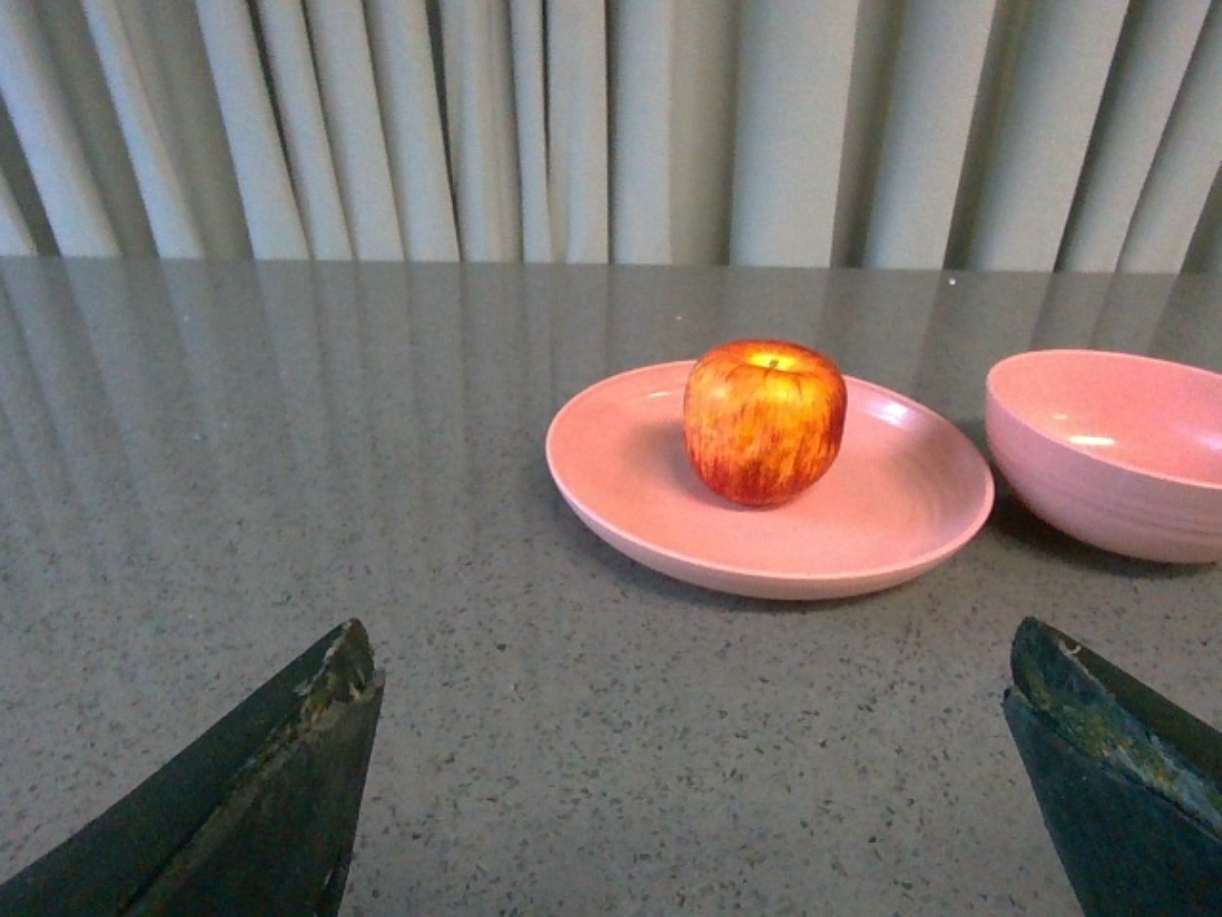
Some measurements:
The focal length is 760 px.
estimated width of the apple at pixel <766, 402> (millimetres): 65
farther target (the plate at pixel <902, 501>, the bowl at pixel <1152, 491>): plate
3D dist the bowl at pixel <1152, 491> to the apple at pixel <766, 402> (millimetres): 138
